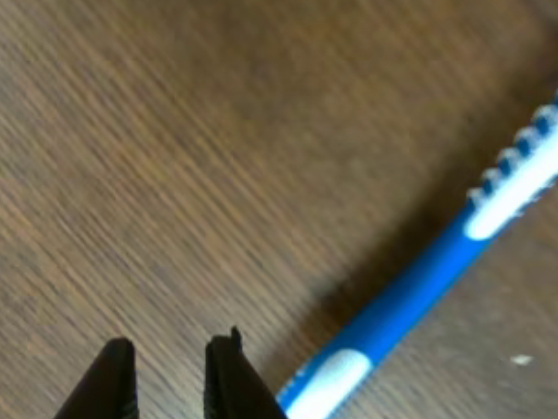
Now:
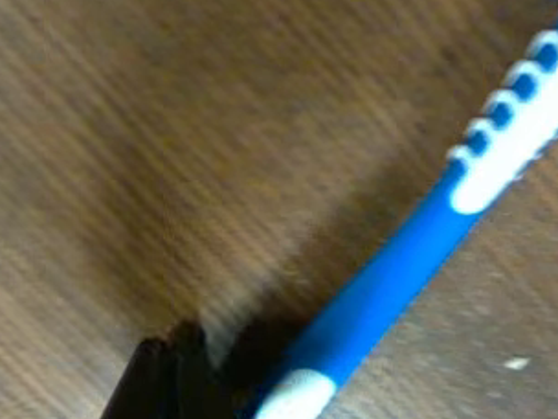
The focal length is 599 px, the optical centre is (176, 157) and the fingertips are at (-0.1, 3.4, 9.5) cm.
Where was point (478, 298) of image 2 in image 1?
[490, 306]
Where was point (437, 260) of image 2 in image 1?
[456, 273]
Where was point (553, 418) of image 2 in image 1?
[552, 406]
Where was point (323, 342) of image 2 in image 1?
[364, 331]
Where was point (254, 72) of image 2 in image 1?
[319, 126]
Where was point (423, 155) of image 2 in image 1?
[449, 193]
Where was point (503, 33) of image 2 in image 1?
[516, 105]
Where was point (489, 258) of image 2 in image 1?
[499, 274]
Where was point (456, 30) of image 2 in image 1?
[476, 101]
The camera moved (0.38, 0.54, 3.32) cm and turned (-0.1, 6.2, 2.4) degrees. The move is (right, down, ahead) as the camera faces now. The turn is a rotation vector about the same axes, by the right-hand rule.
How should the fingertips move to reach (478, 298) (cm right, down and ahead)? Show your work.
In image 1: (490, 306)
Lens distortion: small
Corrected for the turn = (490, 306) rotated by (0.1, -6.2, -2.4) degrees = (417, 286)
Shift in x = 417 - 478 = -61 px
Pixels from centre = 417 - 176 = 241 px
Depth = (focal length * move right - pixels from centre * move ahead) / shift = (599 * 0.38 - 241 * 3.32) / (-61) = (227.62 - 800.12) / (-61) = -572.5 / (-61) = 9.4 cm
Right of the camera = (x - centre x) * depth / focal length = (478 - 176) * 9.4 / 599 = 4.7 cm
Down from the camera = (y - centre y) * depth / focal length = (298 - 157) * 9.4 / 599 = 2.2 cm
Offset = (right, down, depth) - fingertips = (4.7, 2.2, 9.4) - (-0.1, 3.4, 9.5) = (4.8, -1.2, -0.1) cm
Between the fingers? maybe
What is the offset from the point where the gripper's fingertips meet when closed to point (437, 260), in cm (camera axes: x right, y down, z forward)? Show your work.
In image 1: (456, 273)
Lens distortion: small
Corrected for the turn = (456, 273) rotated by (0.1, -6.2, -2.4) degrees = (385, 257)
Shift in x = 385 - 437 = -52 px
Pixels from centre = 385 - 176 = 209 px
Depth = (focal length * move right - pixels from centre * move ahead) / shift = (599 * 0.38 - 209 * 3.32) / (-52) = (227.62 - 693.88) / (-52) = -466.26 / (-52) = 9.0 cm
Right of the camera = (x - centre x) * depth / focal length = (437 - 176) * 9.0 / 599 = 3.9 cm
Down from the camera = (y - centre y) * depth / focal length = (260 - 157) * 9.0 / 599 = 1.5 cm
Offset = (right, down, depth) - fingertips = (3.9, 1.5, 9.0) - (-0.1, 3.4, 9.5) = (4.0, -1.9, -0.5) cm
Between the fingers? no
